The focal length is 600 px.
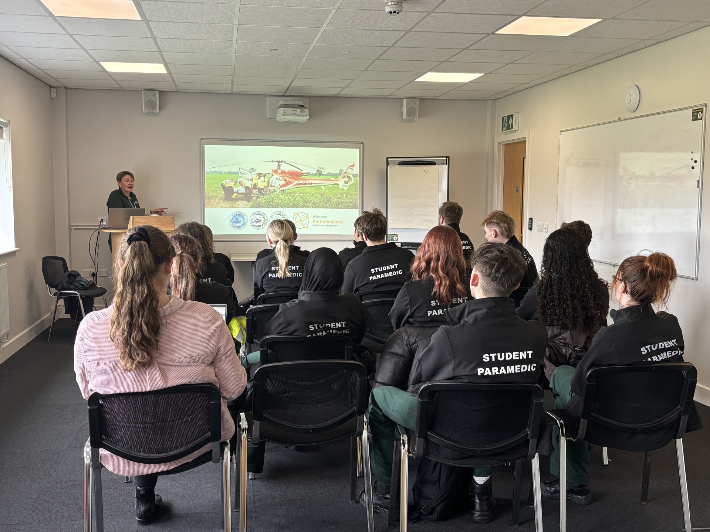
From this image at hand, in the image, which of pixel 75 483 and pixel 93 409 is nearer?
pixel 93 409

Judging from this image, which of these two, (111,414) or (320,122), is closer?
(111,414)

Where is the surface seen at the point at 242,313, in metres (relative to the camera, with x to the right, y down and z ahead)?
(-0.70, 0.30, 3.70)

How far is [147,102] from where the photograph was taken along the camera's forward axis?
7281 mm

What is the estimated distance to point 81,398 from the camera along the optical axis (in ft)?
14.1

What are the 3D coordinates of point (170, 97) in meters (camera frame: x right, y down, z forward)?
(-2.29, -2.09, 7.43)

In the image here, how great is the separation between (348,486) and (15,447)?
6.43ft

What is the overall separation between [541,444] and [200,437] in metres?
1.24

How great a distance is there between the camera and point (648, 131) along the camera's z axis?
4922 mm

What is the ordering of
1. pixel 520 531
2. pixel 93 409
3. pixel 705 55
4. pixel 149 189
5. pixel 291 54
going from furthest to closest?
pixel 149 189 > pixel 291 54 > pixel 705 55 > pixel 520 531 > pixel 93 409

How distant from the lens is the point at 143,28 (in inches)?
176

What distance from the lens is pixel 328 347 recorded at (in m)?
2.66

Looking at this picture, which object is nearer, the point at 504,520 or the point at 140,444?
the point at 140,444

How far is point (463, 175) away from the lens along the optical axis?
8.22 m

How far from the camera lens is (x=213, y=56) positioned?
540 centimetres

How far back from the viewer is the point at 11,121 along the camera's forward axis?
5672mm

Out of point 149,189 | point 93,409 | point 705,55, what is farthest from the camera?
point 149,189

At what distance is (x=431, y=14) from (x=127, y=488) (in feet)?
11.4

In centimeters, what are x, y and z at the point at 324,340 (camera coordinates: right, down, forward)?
(-14, 33, 264)

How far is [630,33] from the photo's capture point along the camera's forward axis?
454 cm

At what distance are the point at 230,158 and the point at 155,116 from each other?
103 cm

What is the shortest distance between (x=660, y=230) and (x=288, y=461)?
349 centimetres

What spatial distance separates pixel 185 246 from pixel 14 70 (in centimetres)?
378
